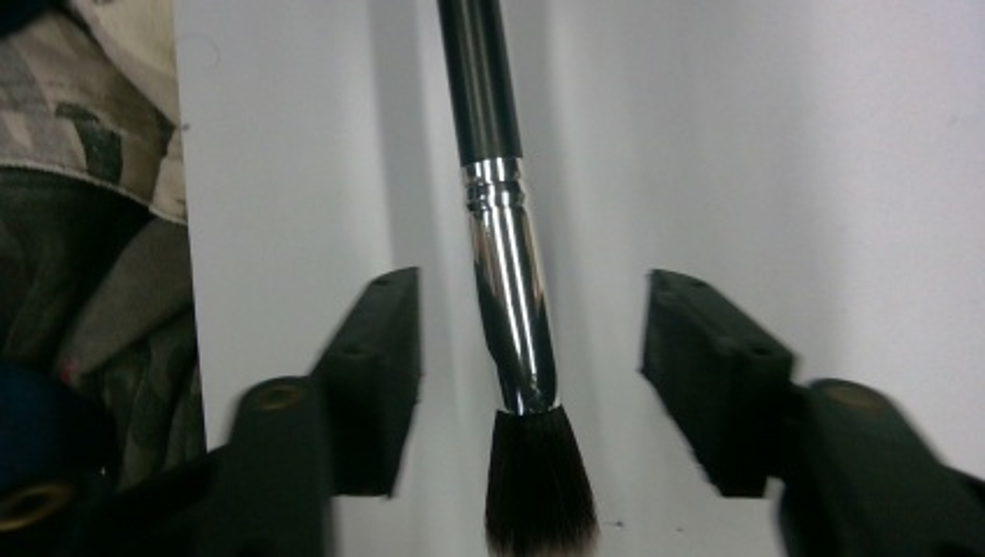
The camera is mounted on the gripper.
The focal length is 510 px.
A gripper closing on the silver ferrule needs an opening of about 0.4 in.
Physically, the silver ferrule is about 1.7 in in length.
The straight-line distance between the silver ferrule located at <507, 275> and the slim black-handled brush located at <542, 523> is 1.7 in.
